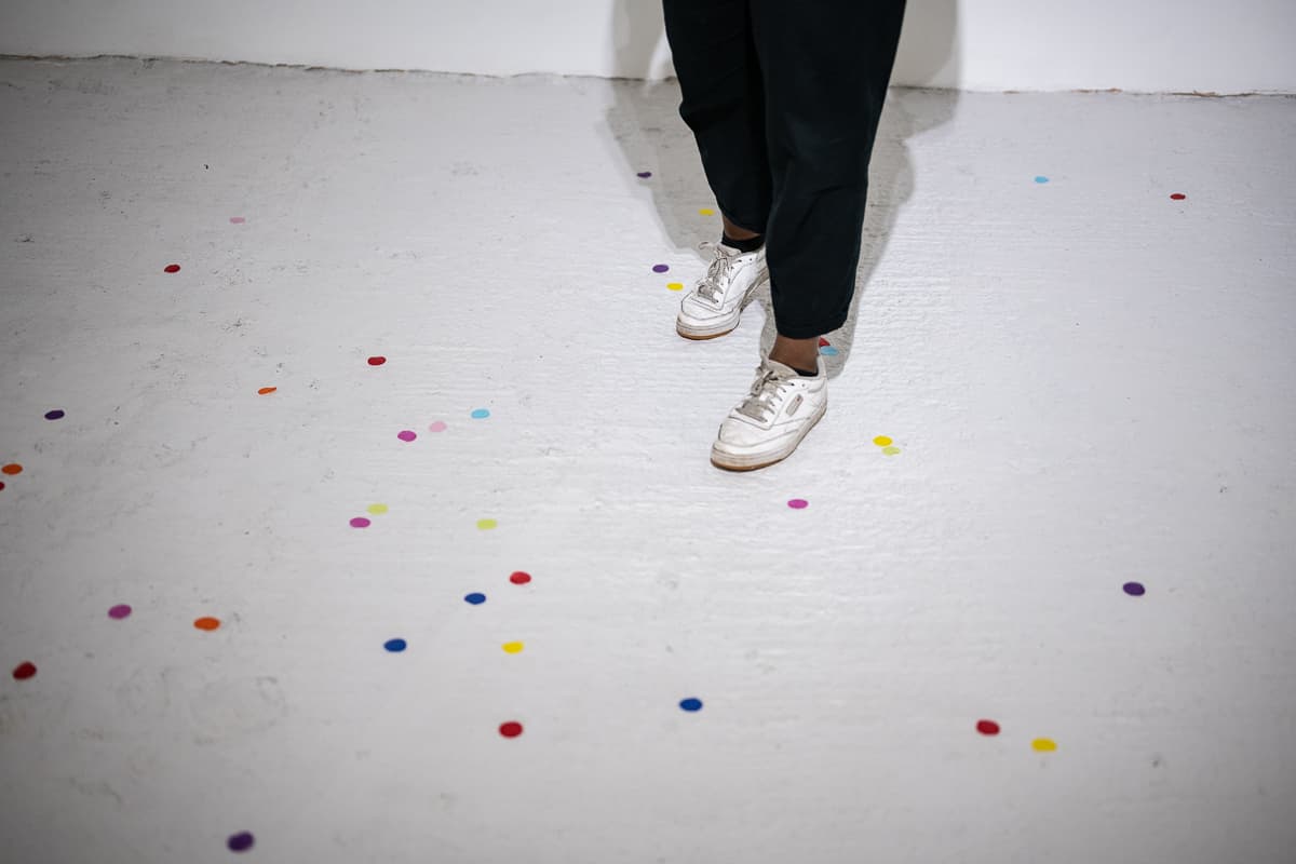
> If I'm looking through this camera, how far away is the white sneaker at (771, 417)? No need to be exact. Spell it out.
Three hundred eighteen centimetres
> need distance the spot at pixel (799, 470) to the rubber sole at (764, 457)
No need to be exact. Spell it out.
Seven centimetres
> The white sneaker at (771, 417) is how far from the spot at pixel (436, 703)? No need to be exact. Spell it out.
Eighty-five centimetres
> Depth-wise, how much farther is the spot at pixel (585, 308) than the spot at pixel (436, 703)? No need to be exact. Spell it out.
Eighty-nine centimetres
